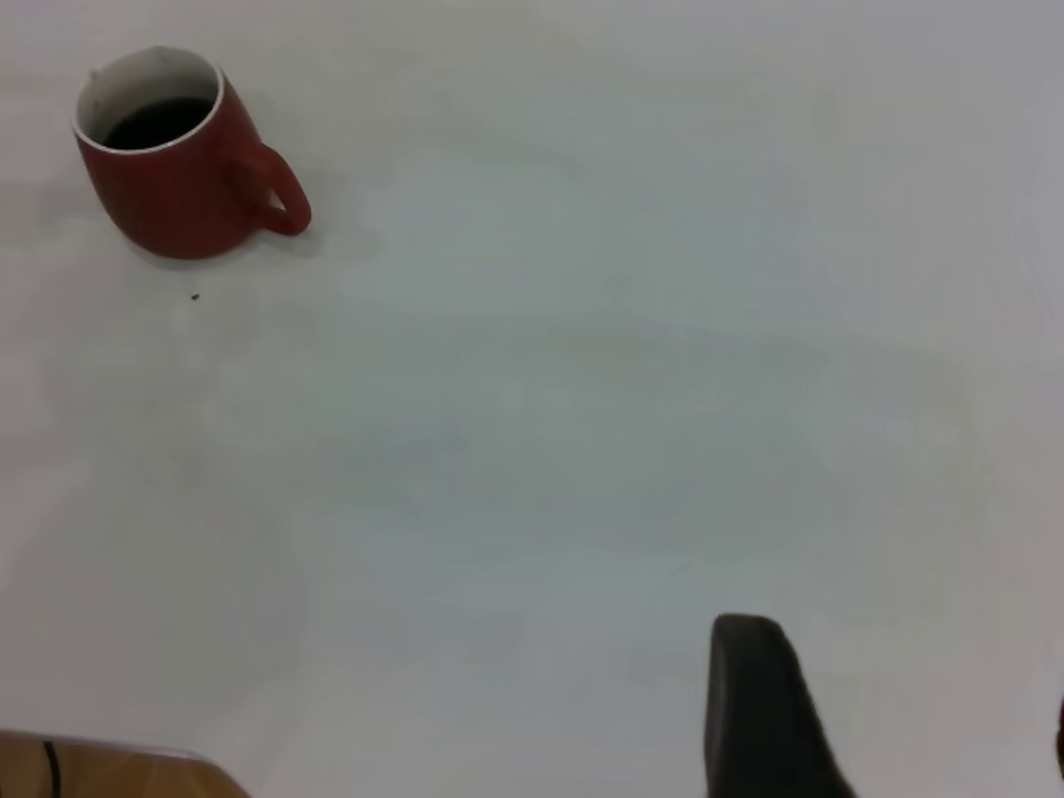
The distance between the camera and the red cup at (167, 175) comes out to 18.4 in.
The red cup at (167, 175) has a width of 3.2 in.
